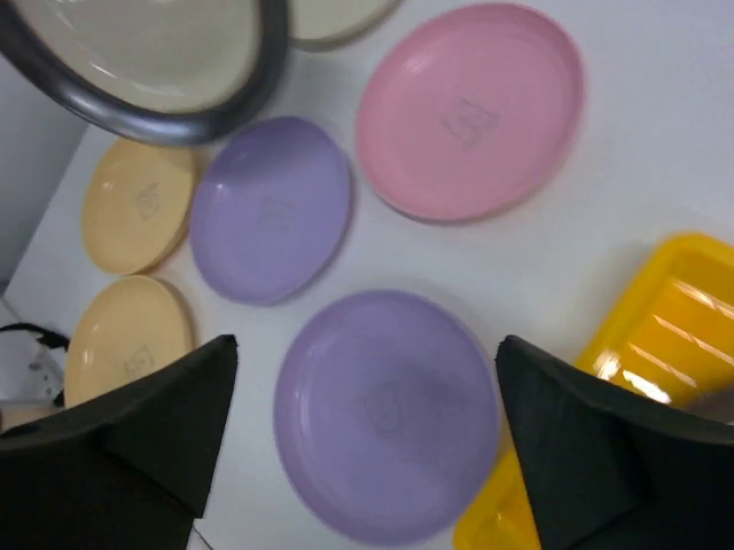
Prompt: In the left-right direction, how far is the yellow bin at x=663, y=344 from the fingers?
Response: 7.7 inches to the right

Prompt: In the left-right direction, how far is the plate at x=473, y=105 from the fingers?
Response: 3.6 inches to the right

Prompt: Tell me the along-axis distance from the gripper's tips to the plate at x=473, y=105.
Response: 11.7 inches

Prompt: How far in front of the tool tip does the yellow bin sit along the gripper's axis, ignoring sideways offset?
Response: 3.2 inches

